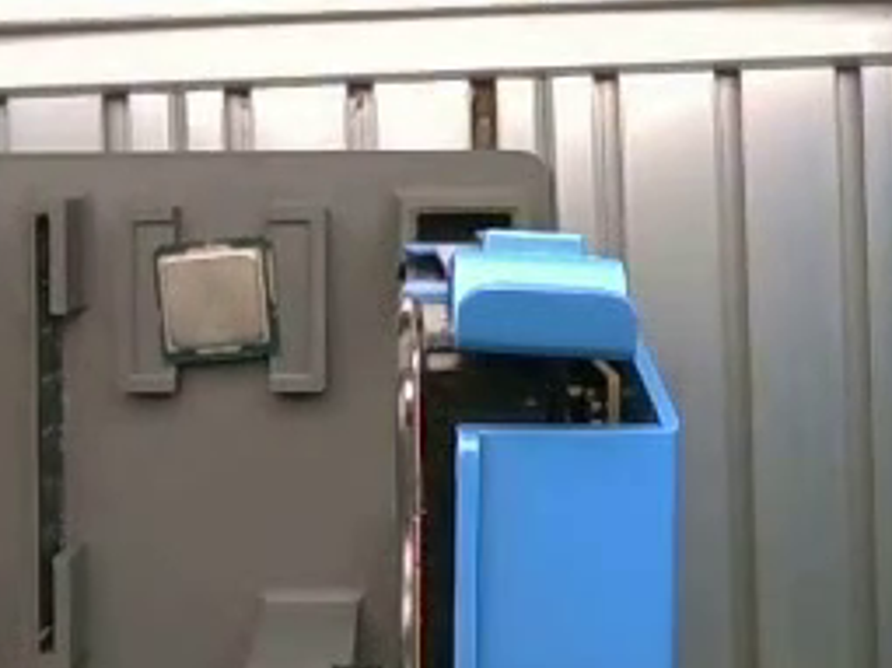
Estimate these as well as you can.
(1) How wide is the small square silver chip @ (211, 285) where the fingers would close on it? Use millimetres.
Solution: 35 millimeters.
(2) How far into the scene is the small square silver chip @ (211, 285), counting from the camera? Use millimetres.
Solution: 431 millimeters.
